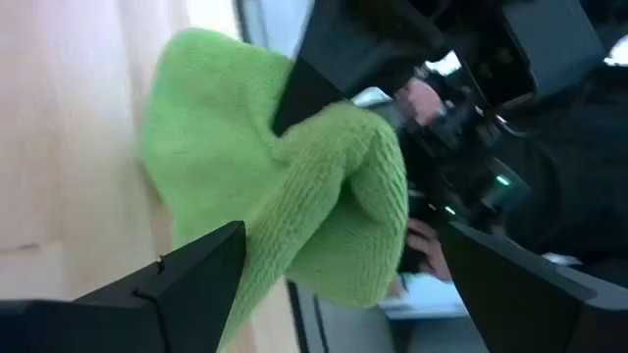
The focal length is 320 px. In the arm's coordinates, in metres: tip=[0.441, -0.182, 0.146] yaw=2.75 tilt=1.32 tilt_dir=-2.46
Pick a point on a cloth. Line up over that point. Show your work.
Cloth: at (310, 184)
Going straight down, the gripper lands at: (108, 294)
Error right in the image: about -0.016 m (measured parallel to the ground, though from here the point appears right of the landing spot)
Error up in the image: about 0.014 m
Image right, in the arm's axes = (cos(yaw), sin(yaw)) = (cos(2.75), sin(2.75)) = (-0.924, 0.382)
Image up, in the arm's axes = (-sin(yaw), cos(yaw)) = (-0.382, -0.924)
Move = error right * image right + error up * image up = -0.016 * (-0.924, 0.382) + 0.014 * (-0.382, -0.924) = (0.009, -0.019) m
New position = tip + move = (0.441, -0.182) + (0.009, -0.019) = (0.450, -0.201) m
Distance to move = sqrt(0.009^2 + (-0.019)^2) = 0.021 m
Lined up before moving (within 0.02 m)? 0.021 >= 0.02, so no
